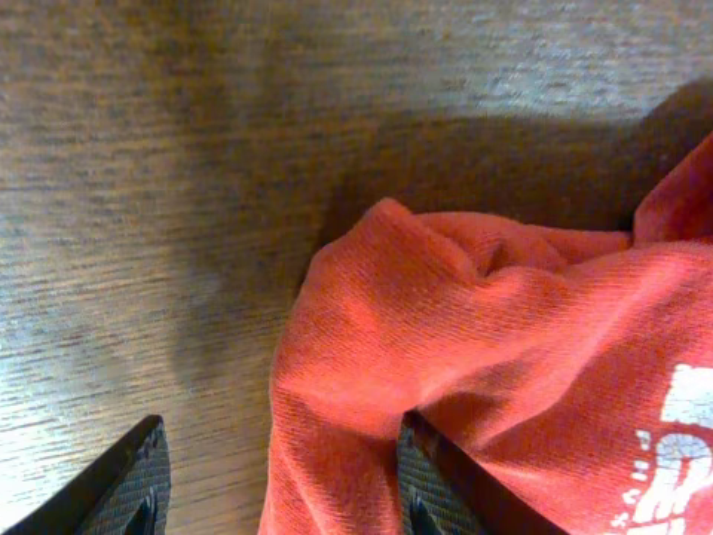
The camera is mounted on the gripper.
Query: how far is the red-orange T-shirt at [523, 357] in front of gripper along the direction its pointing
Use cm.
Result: 0.7
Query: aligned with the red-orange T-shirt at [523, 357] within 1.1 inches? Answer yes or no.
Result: No.
